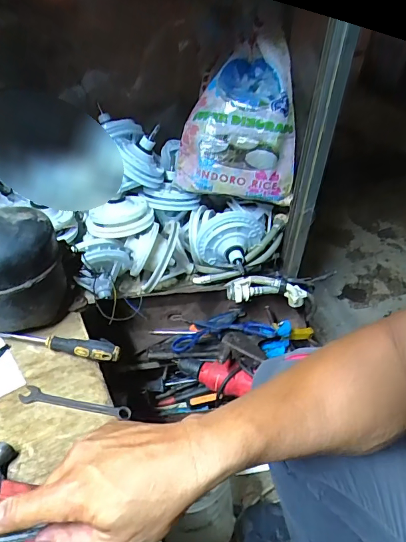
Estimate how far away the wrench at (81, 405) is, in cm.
56.2
